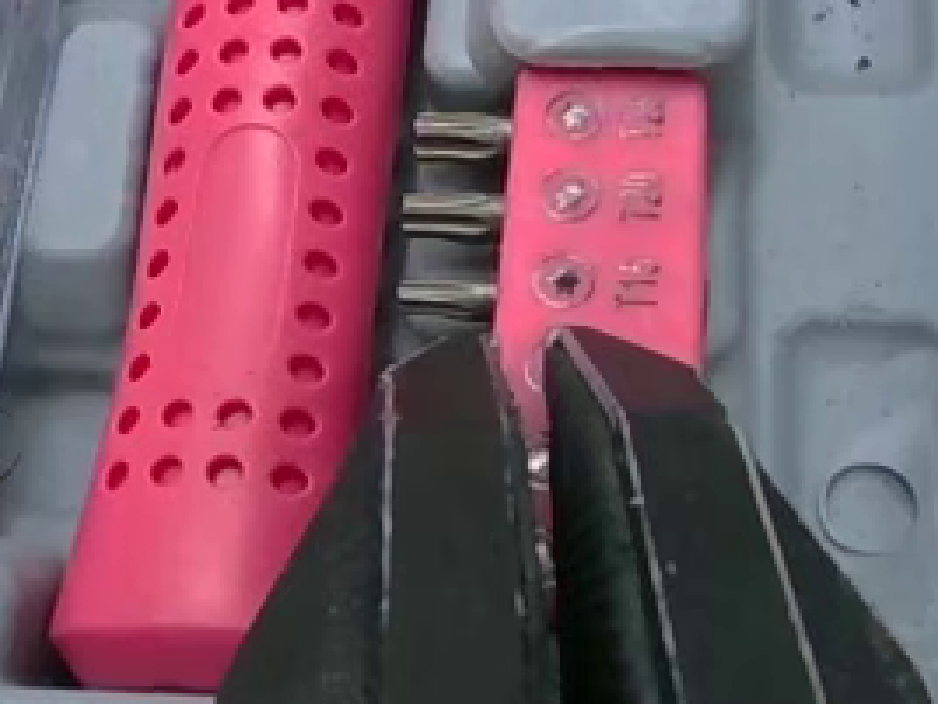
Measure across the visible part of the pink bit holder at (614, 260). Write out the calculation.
True size ≈ 1.6 cm
Edges: (500, 257), (706, 263)
Apparent size = √((706 - 500)² + (263 - 257)²) = 206 px
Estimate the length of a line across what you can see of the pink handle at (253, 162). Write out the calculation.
True size ≈ 2.0 cm
Edges: (152, 143), (392, 190)
Apparent size = √((392 - 152)² + (190 - 143)²) = 245 px
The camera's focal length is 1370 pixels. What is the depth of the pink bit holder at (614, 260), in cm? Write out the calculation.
Depth = focal length × true size / apparent size = 1370 × 1.6 / 206 = 10.6 cm
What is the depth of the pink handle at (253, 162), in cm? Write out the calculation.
Depth = focal length × true size / apparent size = 1370 × 2.0 / 245 = 11.2 cm
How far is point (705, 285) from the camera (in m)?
0.103
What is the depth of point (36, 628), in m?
0.098
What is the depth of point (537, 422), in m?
0.100
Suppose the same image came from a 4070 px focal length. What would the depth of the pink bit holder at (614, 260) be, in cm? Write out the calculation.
Depth = focal length × true size / apparent size = 4070 × 1.6 / 206 = 31.6 cm
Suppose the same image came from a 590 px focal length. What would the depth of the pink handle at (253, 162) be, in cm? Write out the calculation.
Depth = focal length × true size / apparent size = 590 × 2.0 / 245 = 4.8 cm
